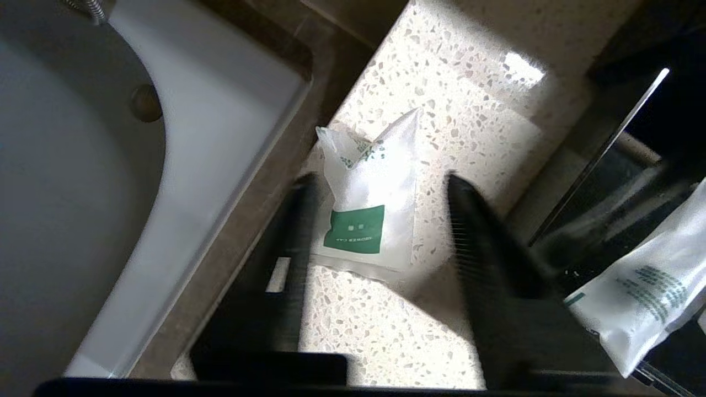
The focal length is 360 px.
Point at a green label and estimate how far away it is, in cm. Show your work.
Position in the image: (354, 236)
Edge pixels: (331, 224), (382, 230)
Span in the image = sqrt((382 - 331)**2 + (230 - 224)**2) = 51 px
Physical span ~ 2.6 cm
Depth = focal length * physical span / span in the image = 360 * 2.6 / 51 = 18.4 cm
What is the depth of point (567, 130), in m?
0.197
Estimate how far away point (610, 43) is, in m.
0.191
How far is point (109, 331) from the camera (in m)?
0.468
